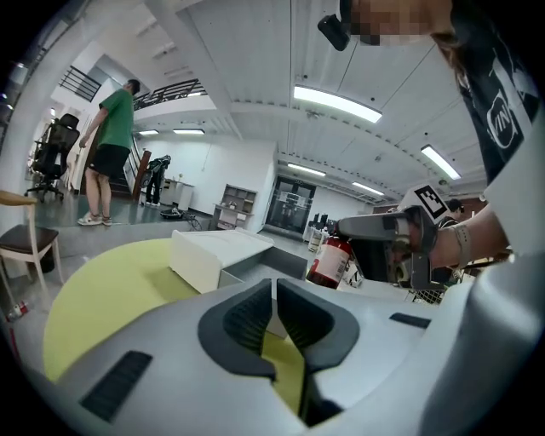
1. Can you estimate how far the box at (224, 255) is from the spot at (376, 136)? In m, please. No need to be exact. Answer in JSON.
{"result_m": 3.2}
2. Do you have the bottle in sight? Answer in JSON.
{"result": true}
